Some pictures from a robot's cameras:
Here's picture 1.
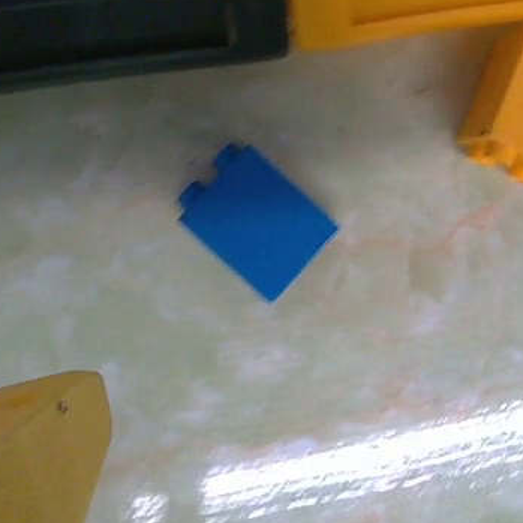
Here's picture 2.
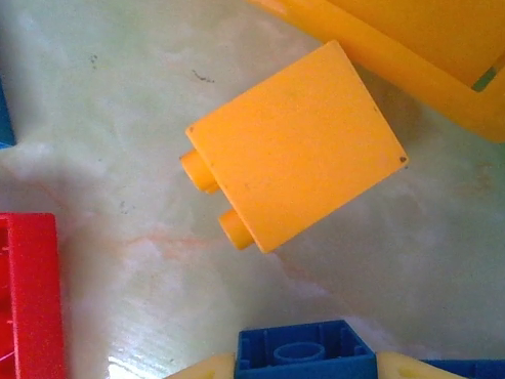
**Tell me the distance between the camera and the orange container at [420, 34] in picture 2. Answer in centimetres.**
8.3 centimetres from the camera.

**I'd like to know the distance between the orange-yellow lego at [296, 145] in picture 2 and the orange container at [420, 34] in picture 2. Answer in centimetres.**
Just about 3.5 centimetres.

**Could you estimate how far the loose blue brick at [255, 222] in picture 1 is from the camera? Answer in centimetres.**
Depth: 17.9 centimetres.

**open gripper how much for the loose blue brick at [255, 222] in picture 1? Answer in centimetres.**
About 4.0 centimetres.

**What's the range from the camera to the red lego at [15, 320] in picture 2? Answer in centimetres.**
About 8.7 centimetres.

